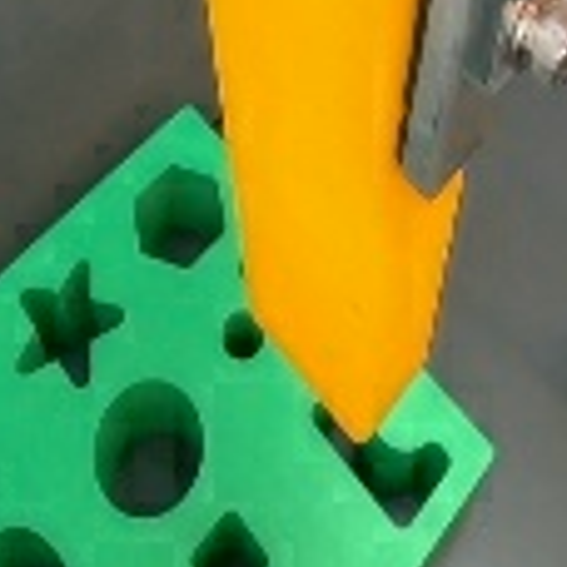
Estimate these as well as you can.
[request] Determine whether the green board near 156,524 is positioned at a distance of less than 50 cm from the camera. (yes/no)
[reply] yes
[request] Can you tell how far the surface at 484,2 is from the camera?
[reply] 10.9 cm or so.
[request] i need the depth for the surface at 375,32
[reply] Around 12.2 cm.
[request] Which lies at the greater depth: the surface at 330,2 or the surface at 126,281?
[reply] the surface at 126,281
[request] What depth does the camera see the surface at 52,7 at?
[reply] Around 44.8 cm.
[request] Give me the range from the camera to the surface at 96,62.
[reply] Approximately 47.3 cm.
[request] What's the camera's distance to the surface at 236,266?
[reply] Somewhere near 42.4 cm.
